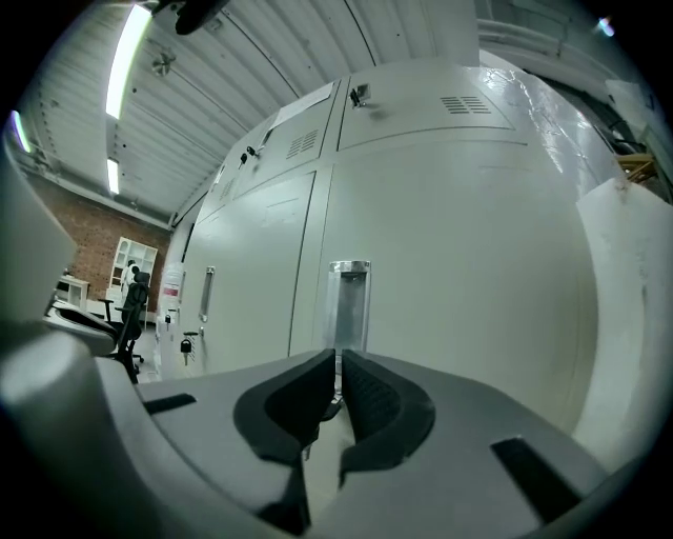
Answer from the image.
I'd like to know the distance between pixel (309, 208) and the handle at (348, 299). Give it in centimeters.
12.9 centimetres
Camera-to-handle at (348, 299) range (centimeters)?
15.0 centimetres
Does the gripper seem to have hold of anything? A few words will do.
Nothing that I can see
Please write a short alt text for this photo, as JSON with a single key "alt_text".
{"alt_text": "Fisheye view of a grey gripper with black fingertips facing pale metal cabinets in a room with a ribbed ceiling and strip lights"}
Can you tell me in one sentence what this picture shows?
A fisheye view from a gripper shows its grey body and black fingertips in front of a row of pale metal cabinets with keys in their locks, with an office chair, white furniture and a brick wall off to the left.
